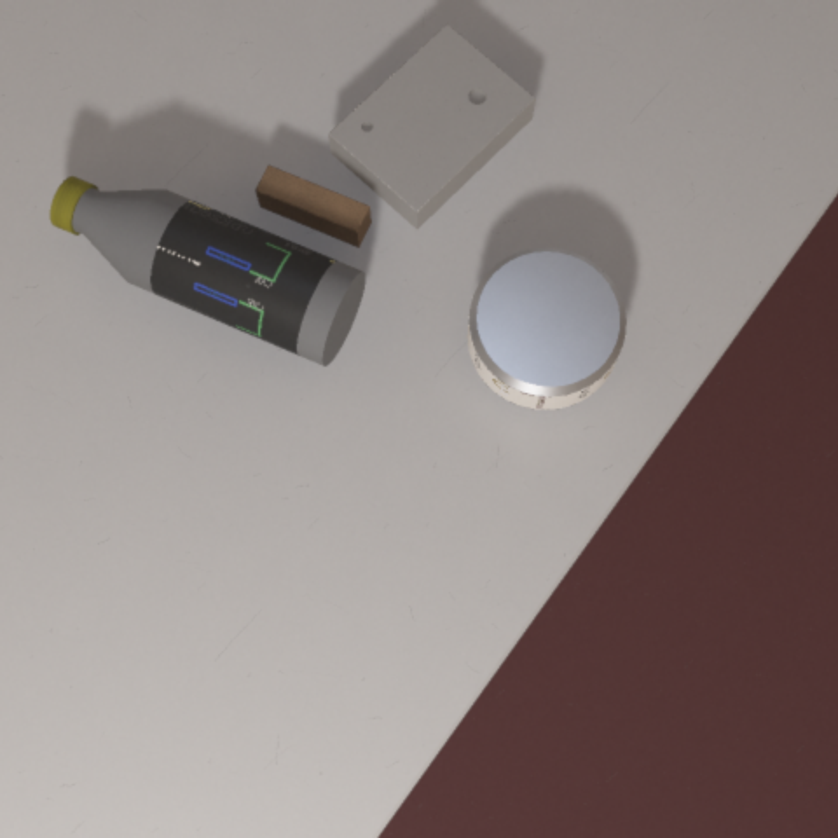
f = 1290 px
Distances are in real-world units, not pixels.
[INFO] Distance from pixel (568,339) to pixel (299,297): 14 centimeters
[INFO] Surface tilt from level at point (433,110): 0°
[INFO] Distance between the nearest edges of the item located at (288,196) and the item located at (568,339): 7 centimeters
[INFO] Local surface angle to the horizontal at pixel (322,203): 0°
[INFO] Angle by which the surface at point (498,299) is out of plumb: 90°
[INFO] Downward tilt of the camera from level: 75°
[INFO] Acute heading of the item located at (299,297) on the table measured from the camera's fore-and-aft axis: 65°
